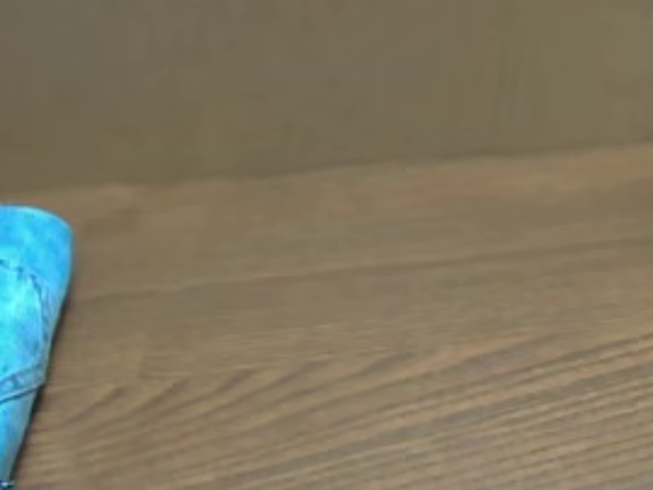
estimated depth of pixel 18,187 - 61 centimeters
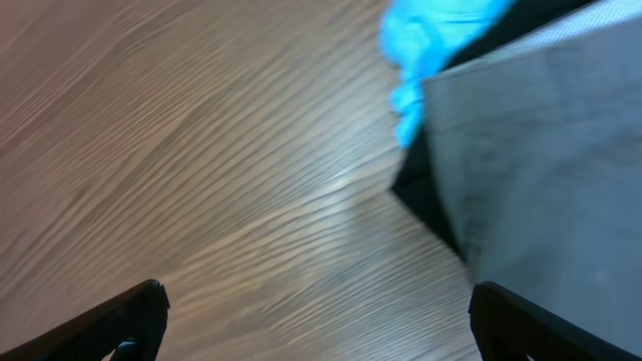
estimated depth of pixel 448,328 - 26 centimeters
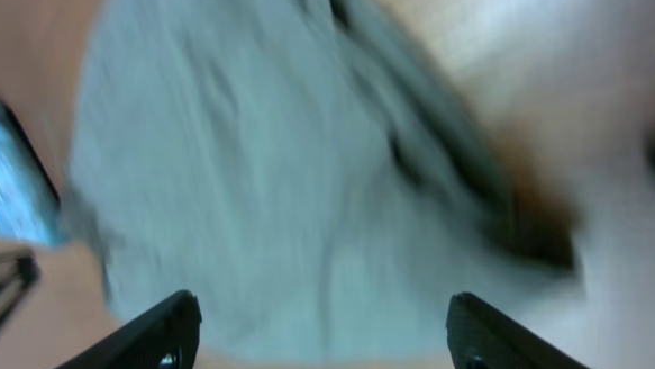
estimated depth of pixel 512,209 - 16 centimeters
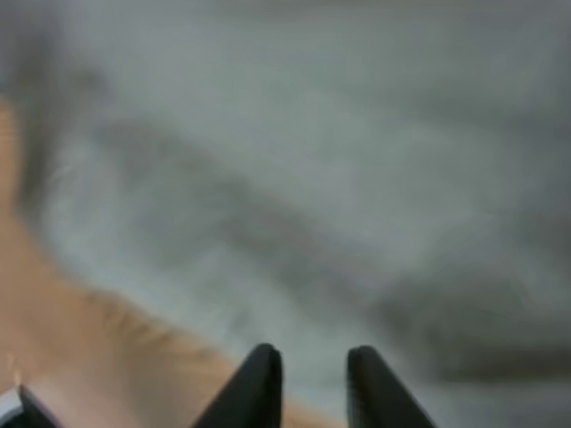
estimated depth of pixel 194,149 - 25 centimeters
